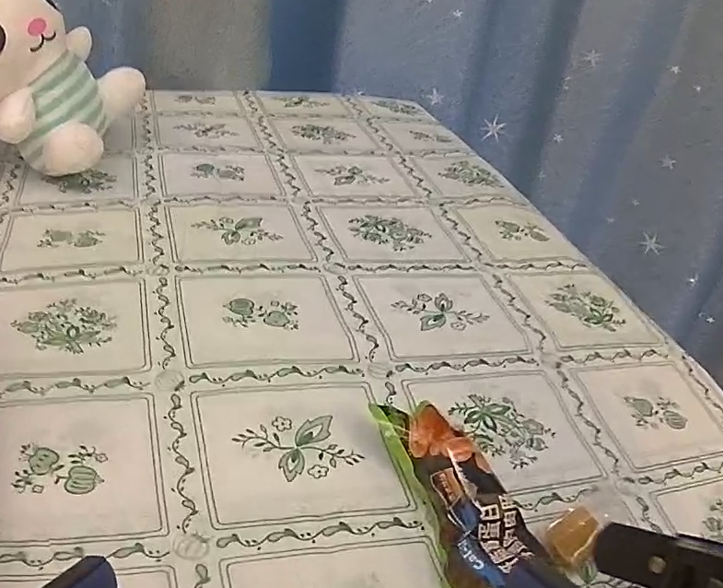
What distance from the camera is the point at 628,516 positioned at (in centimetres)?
28.8

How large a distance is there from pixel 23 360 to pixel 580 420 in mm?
278

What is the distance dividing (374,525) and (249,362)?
0.10 m

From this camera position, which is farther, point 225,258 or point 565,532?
point 225,258

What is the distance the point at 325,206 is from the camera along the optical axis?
1.545 ft

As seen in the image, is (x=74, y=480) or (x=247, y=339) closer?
(x=74, y=480)

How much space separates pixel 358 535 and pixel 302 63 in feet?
1.96

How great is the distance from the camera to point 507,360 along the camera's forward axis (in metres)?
0.36

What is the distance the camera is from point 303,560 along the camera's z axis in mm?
240

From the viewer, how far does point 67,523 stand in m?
0.23

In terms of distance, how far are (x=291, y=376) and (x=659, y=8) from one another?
2.165 feet

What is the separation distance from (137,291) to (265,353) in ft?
0.27

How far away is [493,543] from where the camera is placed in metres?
0.24

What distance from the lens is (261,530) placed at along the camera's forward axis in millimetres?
248

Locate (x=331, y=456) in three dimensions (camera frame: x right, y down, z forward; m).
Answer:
(-0.013, 0.069, 0.287)

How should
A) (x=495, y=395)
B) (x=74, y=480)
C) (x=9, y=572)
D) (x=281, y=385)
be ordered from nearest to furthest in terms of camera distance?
(x=9, y=572)
(x=74, y=480)
(x=281, y=385)
(x=495, y=395)

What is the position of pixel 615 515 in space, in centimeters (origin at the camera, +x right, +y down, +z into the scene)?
(11.8, 9.7, 28.8)

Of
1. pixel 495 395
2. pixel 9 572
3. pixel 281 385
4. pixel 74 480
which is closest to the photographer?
pixel 9 572

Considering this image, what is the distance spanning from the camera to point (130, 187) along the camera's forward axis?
1.485 feet

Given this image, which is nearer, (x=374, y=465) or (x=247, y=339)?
(x=374, y=465)

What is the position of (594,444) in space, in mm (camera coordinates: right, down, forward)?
(118, 72, 326)

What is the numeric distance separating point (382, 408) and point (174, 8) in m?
0.51

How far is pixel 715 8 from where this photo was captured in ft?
2.23
